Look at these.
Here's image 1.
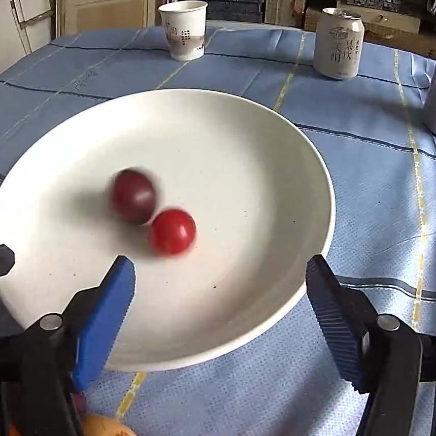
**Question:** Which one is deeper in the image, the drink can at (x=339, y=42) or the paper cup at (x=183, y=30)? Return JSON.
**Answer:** {"estimate": "paper cup"}

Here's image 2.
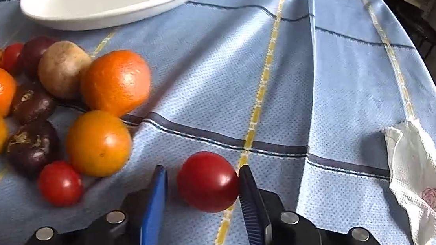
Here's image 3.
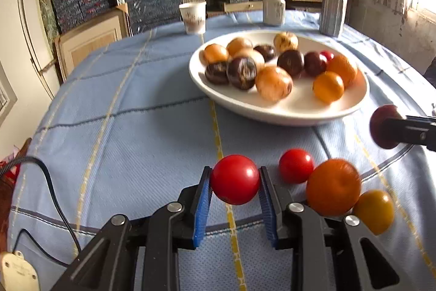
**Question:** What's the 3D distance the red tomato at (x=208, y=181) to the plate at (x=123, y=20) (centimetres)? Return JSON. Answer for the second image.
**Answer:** {"estimate_cm": 16.1}

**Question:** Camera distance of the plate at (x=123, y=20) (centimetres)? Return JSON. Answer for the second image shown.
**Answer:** {"estimate_cm": 19.6}

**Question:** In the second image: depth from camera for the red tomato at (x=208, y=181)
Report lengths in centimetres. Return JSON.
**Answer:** {"estimate_cm": 10.7}

